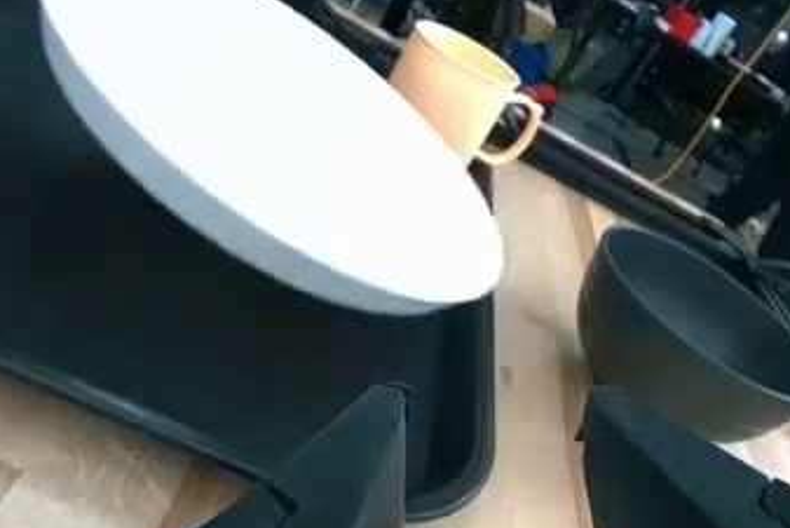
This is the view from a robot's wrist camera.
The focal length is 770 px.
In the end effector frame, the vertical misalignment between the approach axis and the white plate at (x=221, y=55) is 34 millimetres up.
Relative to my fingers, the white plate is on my left.
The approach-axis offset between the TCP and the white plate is 361 millimetres.
